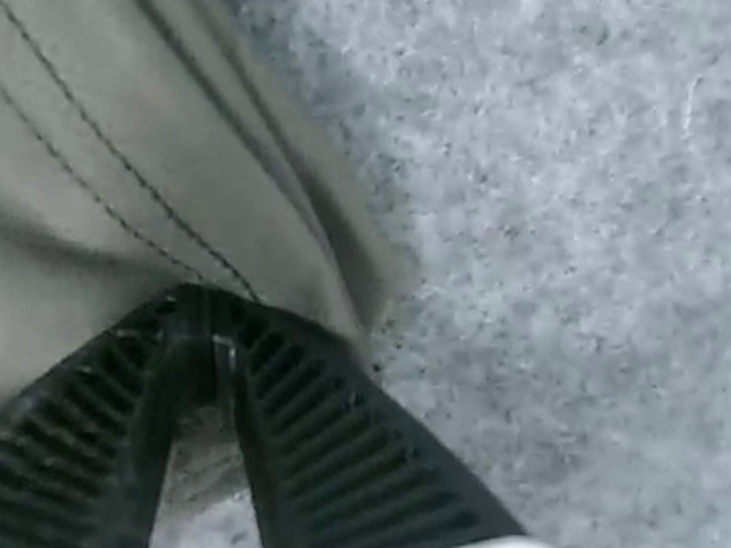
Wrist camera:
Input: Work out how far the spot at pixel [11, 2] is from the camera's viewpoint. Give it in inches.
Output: Measured from the camera, the spot at pixel [11, 2] is 4.0 in away.
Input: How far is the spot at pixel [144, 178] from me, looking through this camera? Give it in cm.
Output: The spot at pixel [144, 178] has a depth from the camera of 11.1 cm.
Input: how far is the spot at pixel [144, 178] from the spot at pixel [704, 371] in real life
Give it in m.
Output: The spot at pixel [704, 371] and the spot at pixel [144, 178] are 0.092 m apart.
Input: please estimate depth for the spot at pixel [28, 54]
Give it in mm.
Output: The estimated depth of the spot at pixel [28, 54] from the camera is 103 mm.
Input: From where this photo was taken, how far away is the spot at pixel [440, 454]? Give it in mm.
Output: The z-distance from the camera to the spot at pixel [440, 454] is 99 mm.
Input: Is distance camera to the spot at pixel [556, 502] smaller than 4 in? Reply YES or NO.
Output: NO
